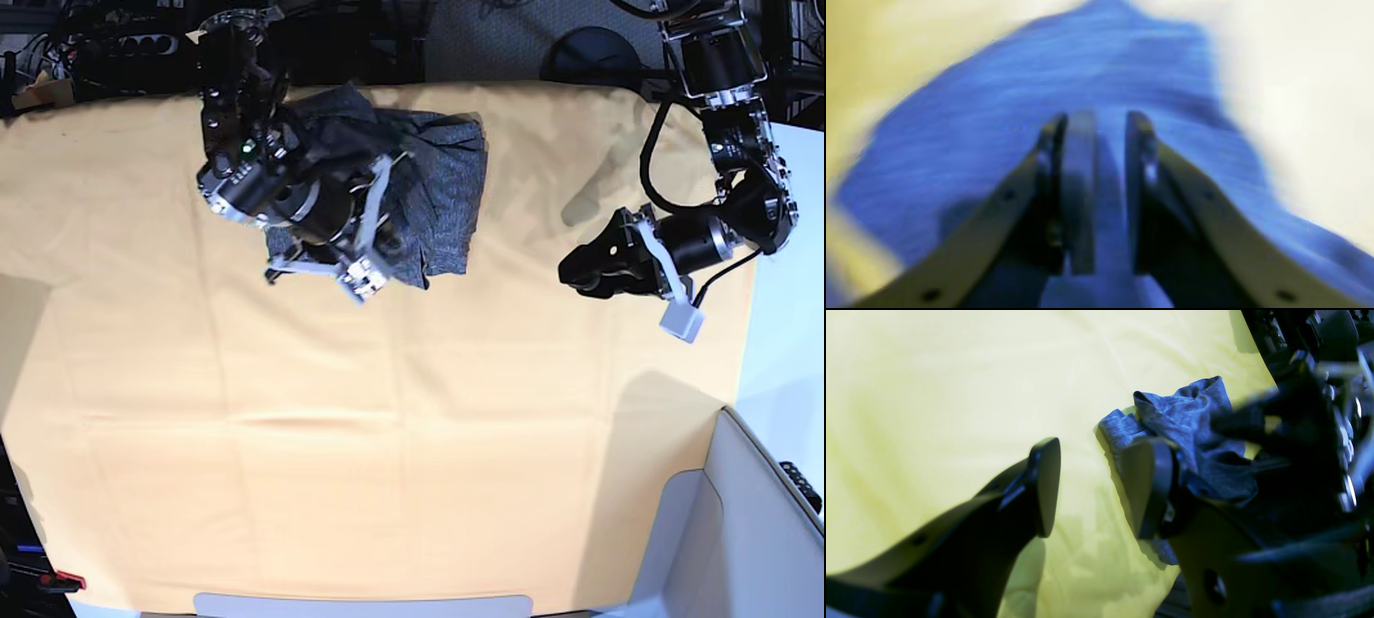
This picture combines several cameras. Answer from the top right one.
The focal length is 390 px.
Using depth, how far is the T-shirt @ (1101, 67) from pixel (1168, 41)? 3.6 centimetres.
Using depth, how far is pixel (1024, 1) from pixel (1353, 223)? 19.8 centimetres.
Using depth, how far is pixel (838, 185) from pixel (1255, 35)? 21.8 centimetres.
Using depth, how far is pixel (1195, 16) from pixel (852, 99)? 17.8 centimetres.
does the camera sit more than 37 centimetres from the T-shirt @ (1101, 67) No.
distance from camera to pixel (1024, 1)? 20.0 centimetres.
